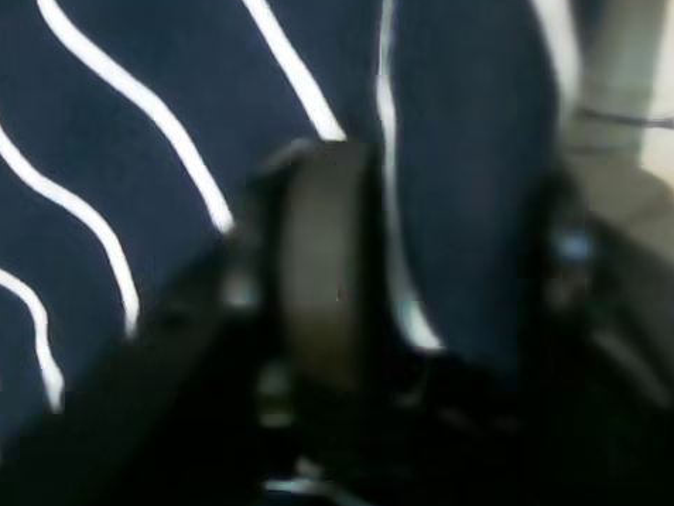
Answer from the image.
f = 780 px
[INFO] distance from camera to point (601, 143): 9.5 centimeters
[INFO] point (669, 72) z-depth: 9.2 centimeters
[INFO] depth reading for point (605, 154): 9.6 centimeters
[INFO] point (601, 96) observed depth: 9.4 centimeters
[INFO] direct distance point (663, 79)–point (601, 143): 1.1 centimeters
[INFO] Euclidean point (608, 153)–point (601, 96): 0.7 centimeters
